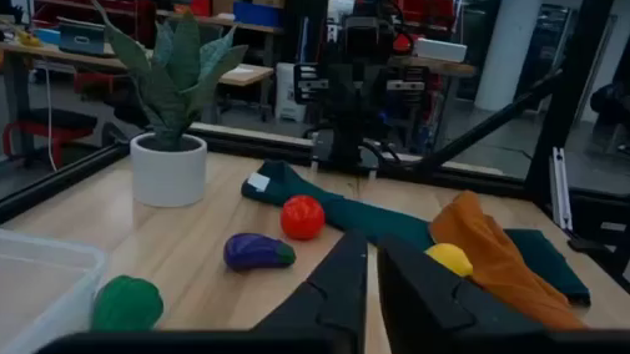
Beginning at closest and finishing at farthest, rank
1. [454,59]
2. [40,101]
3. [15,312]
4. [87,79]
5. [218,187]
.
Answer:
[15,312] → [218,187] → [454,59] → [40,101] → [87,79]

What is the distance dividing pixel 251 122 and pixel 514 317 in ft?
15.168

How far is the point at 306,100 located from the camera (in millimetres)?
577

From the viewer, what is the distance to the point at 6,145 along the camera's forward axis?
2.759 metres

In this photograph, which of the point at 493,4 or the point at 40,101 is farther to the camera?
the point at 493,4

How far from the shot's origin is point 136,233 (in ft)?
1.539

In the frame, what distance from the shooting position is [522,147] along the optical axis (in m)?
4.051

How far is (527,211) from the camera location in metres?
0.699

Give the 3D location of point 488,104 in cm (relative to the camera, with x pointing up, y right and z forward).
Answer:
(93.4, 222.4, 506.6)

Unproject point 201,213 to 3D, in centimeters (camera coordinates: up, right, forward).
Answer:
(-4.8, -14.8, 53.6)

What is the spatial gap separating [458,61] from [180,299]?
7.157ft

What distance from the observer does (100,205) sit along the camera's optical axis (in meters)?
0.524

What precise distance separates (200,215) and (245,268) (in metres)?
0.137

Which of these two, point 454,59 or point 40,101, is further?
point 40,101

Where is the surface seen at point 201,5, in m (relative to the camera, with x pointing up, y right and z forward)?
(1.903, -1.255, 4.559)

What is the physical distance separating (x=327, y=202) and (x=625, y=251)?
65.1 cm

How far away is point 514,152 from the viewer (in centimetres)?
398.4

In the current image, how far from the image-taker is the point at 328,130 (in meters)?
0.796

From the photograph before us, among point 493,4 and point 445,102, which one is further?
point 493,4

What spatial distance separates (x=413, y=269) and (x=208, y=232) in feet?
1.448

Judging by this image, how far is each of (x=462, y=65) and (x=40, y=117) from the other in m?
2.714

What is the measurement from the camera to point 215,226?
50.8cm

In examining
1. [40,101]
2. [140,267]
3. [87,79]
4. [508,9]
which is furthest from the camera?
[508,9]
